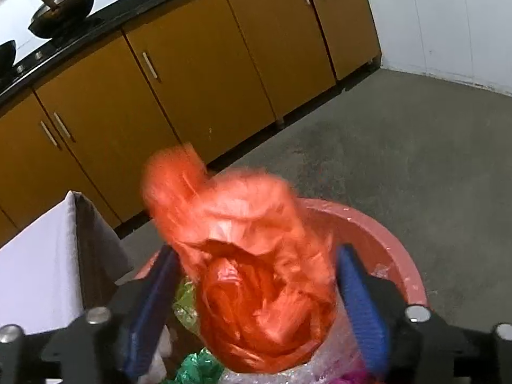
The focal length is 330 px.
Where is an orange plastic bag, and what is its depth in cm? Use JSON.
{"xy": [261, 271], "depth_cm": 11.3}
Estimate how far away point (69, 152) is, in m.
1.024
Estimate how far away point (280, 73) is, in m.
1.331
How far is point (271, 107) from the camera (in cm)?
137.4
